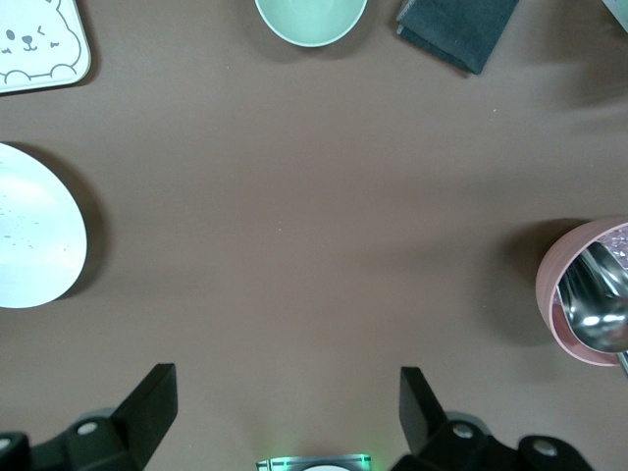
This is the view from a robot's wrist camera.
| the pink cup at (563,252) left-right relation to gripper | right |
| tool tip to the pink cup at (563,252) along axis | 30 centimetres |
